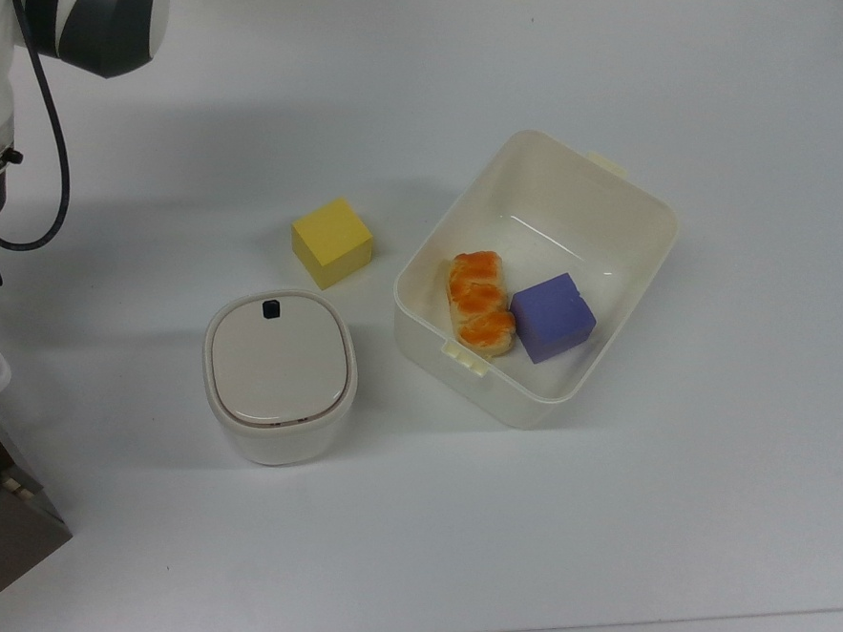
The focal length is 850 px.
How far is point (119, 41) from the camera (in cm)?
59.1
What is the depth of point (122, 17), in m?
0.580
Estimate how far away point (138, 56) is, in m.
0.614
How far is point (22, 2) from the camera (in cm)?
57.5
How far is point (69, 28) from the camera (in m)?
0.586
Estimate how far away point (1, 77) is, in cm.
55.8
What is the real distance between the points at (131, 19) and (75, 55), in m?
0.051
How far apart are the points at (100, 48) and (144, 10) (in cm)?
4.1
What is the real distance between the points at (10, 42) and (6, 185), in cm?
14.4
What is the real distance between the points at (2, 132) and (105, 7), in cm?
11.3
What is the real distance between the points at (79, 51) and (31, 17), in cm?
3.7
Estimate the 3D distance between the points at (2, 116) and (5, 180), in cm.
8.3
